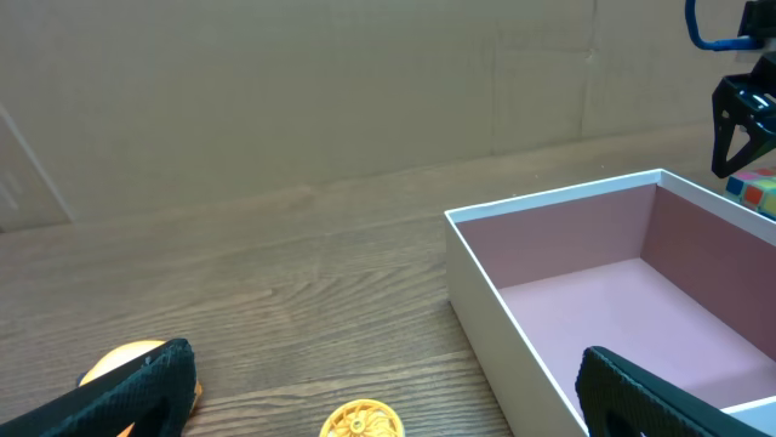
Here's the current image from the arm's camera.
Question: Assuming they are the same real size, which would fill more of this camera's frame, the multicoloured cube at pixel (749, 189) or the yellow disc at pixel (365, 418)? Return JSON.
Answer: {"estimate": "the yellow disc"}

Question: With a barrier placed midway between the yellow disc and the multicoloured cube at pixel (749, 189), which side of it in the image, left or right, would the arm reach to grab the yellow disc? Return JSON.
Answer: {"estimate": "left"}

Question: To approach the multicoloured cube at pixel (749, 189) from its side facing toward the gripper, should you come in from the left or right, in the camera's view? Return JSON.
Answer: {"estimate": "left"}

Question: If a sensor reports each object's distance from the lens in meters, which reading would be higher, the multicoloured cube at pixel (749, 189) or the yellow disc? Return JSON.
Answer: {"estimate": "the multicoloured cube"}

